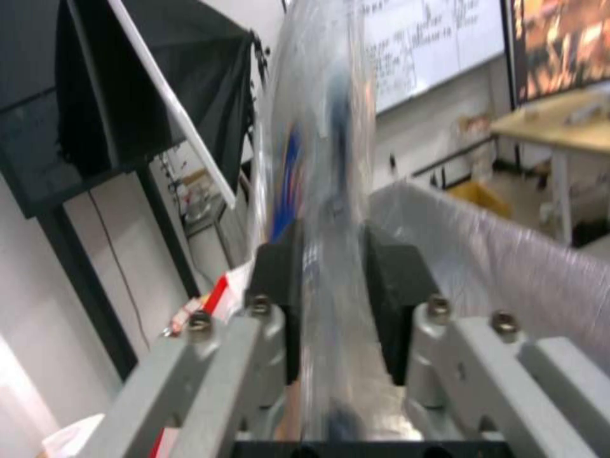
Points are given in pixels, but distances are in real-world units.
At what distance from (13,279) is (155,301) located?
20.08 inches

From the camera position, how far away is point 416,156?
2803 millimetres

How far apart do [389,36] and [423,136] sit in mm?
825

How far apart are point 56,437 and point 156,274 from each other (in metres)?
0.662

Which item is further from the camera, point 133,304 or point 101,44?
point 133,304

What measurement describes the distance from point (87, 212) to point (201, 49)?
0.541m

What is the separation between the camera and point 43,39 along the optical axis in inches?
26.92

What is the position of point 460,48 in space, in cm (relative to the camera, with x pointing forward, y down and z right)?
(231.9, -103.0, 117.2)

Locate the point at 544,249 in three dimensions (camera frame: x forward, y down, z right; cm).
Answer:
(20.0, 0.9, 15.6)

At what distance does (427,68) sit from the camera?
2319 mm

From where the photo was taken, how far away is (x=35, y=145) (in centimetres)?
61.8

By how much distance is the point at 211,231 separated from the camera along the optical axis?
170.5 centimetres

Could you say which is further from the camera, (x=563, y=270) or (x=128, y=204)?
(x=128, y=204)

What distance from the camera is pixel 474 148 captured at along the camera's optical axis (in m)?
2.808

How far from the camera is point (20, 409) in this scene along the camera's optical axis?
64.2cm

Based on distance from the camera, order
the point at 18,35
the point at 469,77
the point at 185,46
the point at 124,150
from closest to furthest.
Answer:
the point at 18,35 → the point at 124,150 → the point at 185,46 → the point at 469,77

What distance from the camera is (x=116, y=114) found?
0.865 metres

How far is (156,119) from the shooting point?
1086mm

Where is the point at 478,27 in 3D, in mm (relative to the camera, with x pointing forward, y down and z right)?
(2300, -1142, 1298)

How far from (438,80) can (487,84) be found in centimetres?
69.9

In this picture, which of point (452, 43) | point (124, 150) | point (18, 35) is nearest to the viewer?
point (18, 35)

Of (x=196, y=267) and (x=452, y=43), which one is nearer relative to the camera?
(x=196, y=267)

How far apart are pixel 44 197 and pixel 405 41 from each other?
227.8cm
